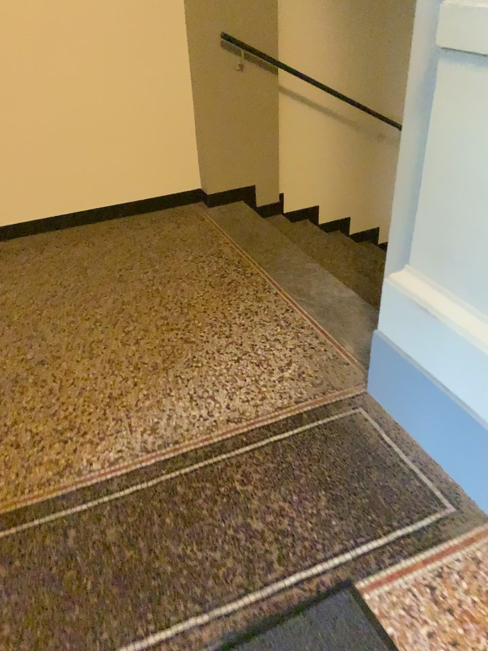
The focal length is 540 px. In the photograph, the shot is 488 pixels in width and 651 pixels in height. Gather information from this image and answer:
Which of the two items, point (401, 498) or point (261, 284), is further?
point (261, 284)

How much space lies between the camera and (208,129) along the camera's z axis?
3.41 metres

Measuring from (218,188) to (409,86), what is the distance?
214cm

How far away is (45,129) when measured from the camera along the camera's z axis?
10.3ft

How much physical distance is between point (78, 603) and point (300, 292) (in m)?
1.70

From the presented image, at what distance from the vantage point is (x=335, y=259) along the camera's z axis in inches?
131

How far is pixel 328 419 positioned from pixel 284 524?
0.46 meters

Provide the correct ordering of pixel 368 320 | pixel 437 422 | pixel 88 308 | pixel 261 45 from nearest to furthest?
pixel 437 422 < pixel 368 320 < pixel 88 308 < pixel 261 45

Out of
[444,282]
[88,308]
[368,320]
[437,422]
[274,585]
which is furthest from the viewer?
[88,308]

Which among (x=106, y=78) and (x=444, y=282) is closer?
(x=444, y=282)

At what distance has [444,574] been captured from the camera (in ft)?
4.73

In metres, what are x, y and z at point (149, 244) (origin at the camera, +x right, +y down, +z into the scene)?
(-0.56, -0.45, 3.24)

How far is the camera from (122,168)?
3.43 m

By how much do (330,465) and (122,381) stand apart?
0.92 m

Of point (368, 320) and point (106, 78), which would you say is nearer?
point (368, 320)

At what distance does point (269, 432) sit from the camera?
1.91 metres

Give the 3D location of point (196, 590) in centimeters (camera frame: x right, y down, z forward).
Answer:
(-13, 73, 145)

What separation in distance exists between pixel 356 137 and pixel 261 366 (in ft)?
8.29

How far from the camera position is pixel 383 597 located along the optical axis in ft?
4.58

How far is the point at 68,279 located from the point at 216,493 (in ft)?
5.55

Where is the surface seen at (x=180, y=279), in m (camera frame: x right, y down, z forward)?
(-0.33, -0.21, 2.87)

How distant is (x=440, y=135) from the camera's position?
147 cm

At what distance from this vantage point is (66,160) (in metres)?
3.26
